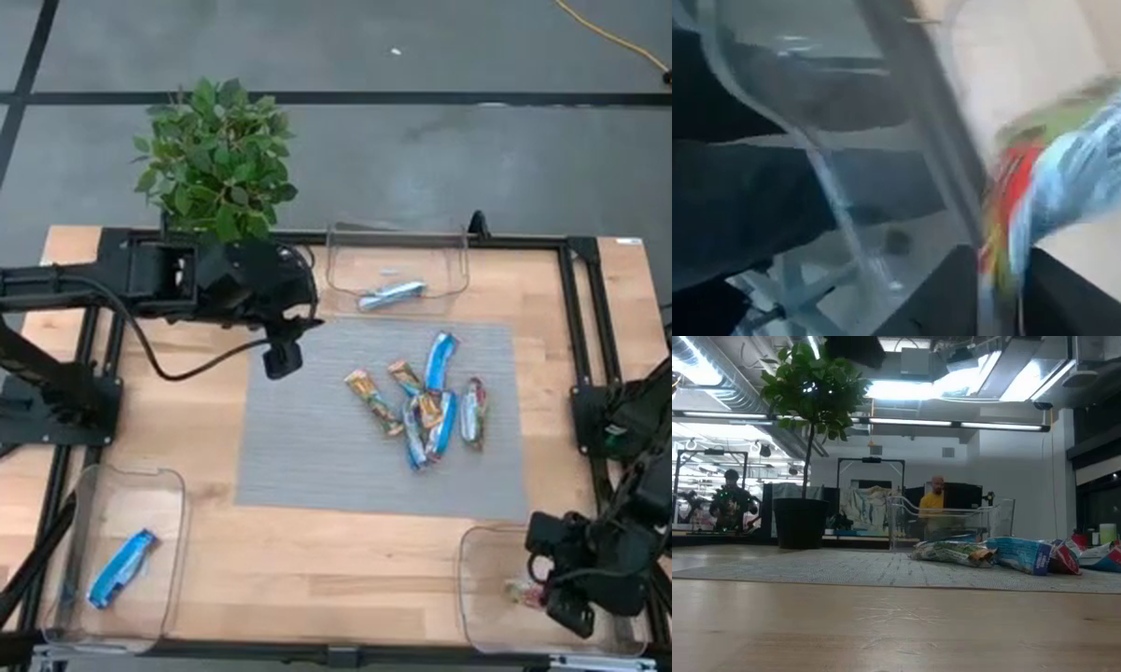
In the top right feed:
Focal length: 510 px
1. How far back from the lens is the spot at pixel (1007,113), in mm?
216 millimeters.
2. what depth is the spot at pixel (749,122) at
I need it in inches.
28.0 inches.
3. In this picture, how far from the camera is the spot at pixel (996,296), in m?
0.092 meters.
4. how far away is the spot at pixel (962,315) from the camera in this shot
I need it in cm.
6.9 centimeters.
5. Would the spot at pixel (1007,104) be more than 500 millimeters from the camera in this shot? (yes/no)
No.
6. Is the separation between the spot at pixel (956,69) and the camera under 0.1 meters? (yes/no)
No.
